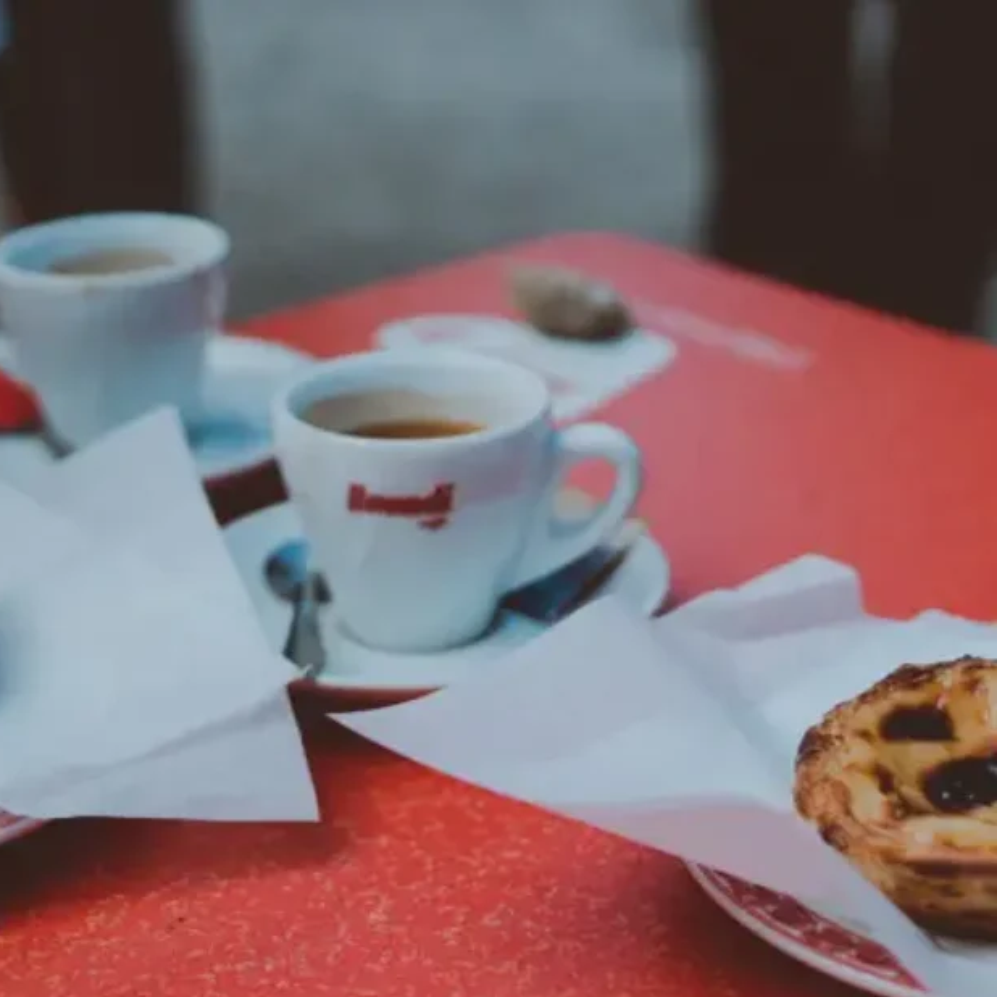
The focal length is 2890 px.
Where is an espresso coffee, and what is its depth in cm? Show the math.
Pixel: (417, 428)
Edges: (350, 431), (483, 426)
Apparent span = √((483 − 350)² + (431 − 426)²) = 133 px
Actual span ≈ 3.3 cm
Depth = focal length × actual span / apparent span = 2890 × 3.3 / 133 = 71.7 cm
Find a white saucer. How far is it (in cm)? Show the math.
Pixel: (392, 667)
Edges: (257, 612), (654, 612)
Apparent span = 654 − 257 = 397 px
Actual span ≈ 9.8 cm
Depth = focal length × actual span / apparent span = 2890 × 9.8 / 397 = 71.3 cm
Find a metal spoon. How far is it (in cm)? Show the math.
Pixel: (304, 604)
Edges: (287, 542), (313, 676)
Apparent span = √((313 − 287)² + (676 − 542)²) = 136 px
Actual span ≈ 3.4 cm
Depth = focal length × actual span / apparent span = 2890 × 3.4 / 136 = 72.2 cm
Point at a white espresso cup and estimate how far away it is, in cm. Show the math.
Pixel: (434, 489)
Edges: (286, 479), (634, 499)
Apparent span = √((634 − 286)² + (499 − 479)²) = 349 px
Actual span ≈ 8.4 cm
Depth = focal length × actual span / apparent span = 2890 × 8.4 / 349 = 69.6 cm
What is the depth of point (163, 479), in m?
0.73
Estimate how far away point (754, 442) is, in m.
0.84
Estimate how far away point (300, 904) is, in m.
0.63
